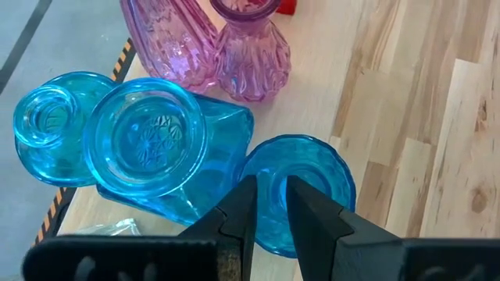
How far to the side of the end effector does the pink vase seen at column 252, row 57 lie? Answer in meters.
Left 0.010 m.
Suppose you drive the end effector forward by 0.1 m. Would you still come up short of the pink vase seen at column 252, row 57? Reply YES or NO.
NO.
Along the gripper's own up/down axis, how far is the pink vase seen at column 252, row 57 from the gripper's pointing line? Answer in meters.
Up 0.051 m.
